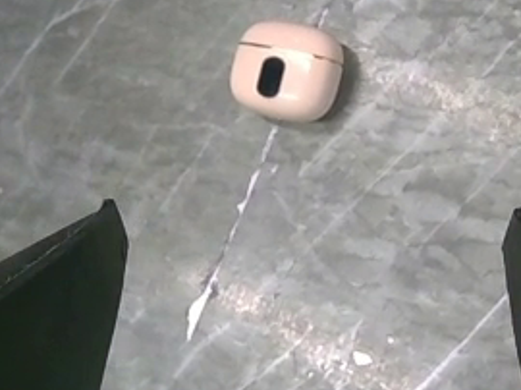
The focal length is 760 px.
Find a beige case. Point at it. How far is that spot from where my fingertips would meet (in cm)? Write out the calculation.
Where the fingertips would meet: pixel (310, 231), depth ~ 14.9 cm
Beige case: pixel (288, 64), depth ~ 34.3 cm
Ahead = object depth - fingertip depth = 34.3 - 14.9 = 19.4 cm
Right of the fingertips ~ -1.7 cm
Down from the fingertips ~ -5.1 cm
Total distance = sqrt(ahead**2 + right**2 + down**2) = sqrt(19.4**2 + (-1.7)**2 + (-5.1)**2) = 20.1 cm
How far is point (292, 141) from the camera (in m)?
0.363
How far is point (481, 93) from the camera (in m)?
0.332
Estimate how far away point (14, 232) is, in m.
0.420
